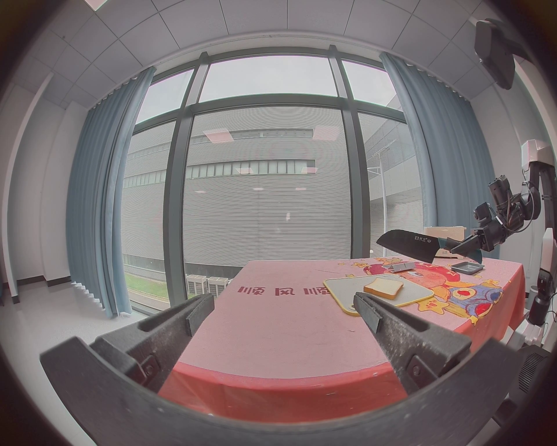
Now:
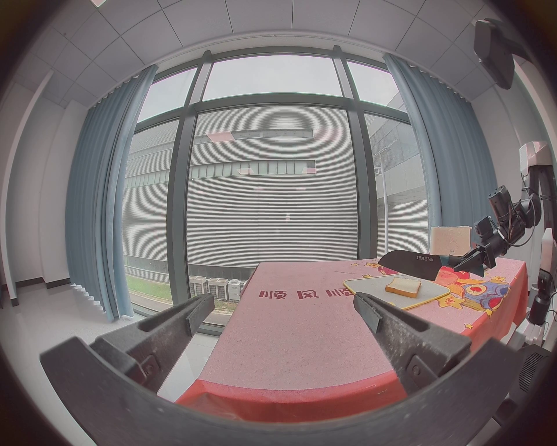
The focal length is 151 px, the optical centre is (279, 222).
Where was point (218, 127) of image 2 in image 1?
[216, 128]
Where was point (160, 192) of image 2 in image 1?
[158, 192]
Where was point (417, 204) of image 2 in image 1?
[415, 204]
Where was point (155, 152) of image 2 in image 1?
[154, 152]
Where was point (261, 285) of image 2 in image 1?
[243, 281]
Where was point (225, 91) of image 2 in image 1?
[222, 92]
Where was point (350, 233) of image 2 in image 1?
[345, 233]
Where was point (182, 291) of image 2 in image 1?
[179, 289]
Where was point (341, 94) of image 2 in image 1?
[336, 94]
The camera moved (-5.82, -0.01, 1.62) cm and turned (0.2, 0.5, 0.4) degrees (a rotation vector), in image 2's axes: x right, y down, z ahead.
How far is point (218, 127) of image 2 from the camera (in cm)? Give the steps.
Same point in image 1: (216, 128)
Lens distortion: too large to triangulate
Estimated depth ≈ 115.2 cm
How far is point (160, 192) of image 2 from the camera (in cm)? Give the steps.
Same point in image 1: (158, 192)
Lens distortion: too large to triangulate
Estimated depth ≈ 109.9 cm
